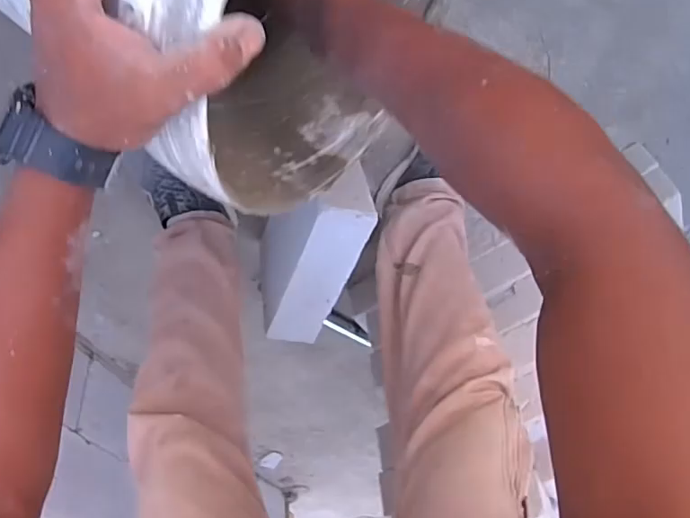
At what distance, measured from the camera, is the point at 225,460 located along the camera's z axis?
0.545 m

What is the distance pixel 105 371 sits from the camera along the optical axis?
3.477 ft

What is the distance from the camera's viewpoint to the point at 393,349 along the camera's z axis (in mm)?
748

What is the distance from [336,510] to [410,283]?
1449 millimetres

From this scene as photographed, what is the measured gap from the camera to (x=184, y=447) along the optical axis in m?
0.533

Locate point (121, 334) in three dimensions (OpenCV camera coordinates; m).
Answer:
(-0.459, 0.164, 1.081)

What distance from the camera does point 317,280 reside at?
70.6 centimetres

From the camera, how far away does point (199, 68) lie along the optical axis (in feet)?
0.679

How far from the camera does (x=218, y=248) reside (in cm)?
75.7

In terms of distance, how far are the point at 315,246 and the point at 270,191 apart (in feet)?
0.878

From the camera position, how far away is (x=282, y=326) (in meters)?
0.768

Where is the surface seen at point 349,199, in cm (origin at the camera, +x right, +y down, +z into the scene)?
(0.6, -7.2, 67.3)

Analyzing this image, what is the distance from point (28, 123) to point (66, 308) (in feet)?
0.339

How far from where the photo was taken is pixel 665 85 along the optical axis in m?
0.829

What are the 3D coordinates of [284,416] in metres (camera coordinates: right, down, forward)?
(-0.138, 0.393, 1.346)
